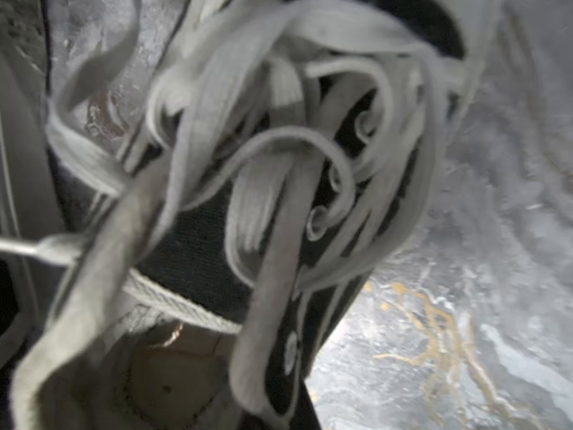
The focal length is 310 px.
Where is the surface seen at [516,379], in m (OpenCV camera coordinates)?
(0.106, 0.071, 0.146)

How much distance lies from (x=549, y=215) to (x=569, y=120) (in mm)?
36

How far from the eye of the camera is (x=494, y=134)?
127mm

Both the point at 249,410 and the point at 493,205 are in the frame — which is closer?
the point at 249,410

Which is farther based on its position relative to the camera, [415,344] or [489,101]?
[415,344]

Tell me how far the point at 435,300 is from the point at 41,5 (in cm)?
21.6

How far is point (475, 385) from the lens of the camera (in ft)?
0.49

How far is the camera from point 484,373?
0.15 meters

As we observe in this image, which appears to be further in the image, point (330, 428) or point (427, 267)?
point (427, 267)

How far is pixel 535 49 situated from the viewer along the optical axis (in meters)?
0.12

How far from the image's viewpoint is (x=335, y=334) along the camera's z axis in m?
0.15

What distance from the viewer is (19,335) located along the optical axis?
11.9 centimetres

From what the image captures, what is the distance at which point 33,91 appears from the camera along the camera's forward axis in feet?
0.44

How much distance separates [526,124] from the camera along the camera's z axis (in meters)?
0.12

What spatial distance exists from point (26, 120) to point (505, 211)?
20.6 centimetres

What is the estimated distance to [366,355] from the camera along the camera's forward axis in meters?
0.15

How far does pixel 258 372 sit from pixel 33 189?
13.0 centimetres

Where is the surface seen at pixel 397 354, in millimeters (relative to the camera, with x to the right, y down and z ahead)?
(53, 62, 149)

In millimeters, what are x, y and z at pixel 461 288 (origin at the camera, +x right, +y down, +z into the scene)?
(78, 31, 140)

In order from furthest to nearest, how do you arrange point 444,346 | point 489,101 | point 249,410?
point 444,346 → point 489,101 → point 249,410

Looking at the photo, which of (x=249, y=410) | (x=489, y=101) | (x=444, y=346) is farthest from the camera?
(x=444, y=346)

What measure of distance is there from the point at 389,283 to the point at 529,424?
0.308 ft

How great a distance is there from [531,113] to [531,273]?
6.3 centimetres
